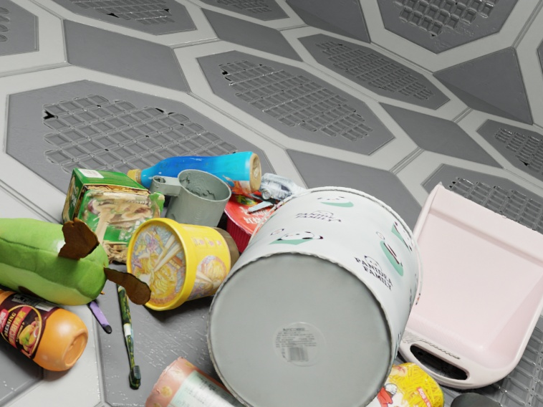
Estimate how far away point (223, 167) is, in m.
1.02
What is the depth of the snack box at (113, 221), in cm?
91.1
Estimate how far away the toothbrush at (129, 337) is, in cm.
80.8
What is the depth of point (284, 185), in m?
1.03
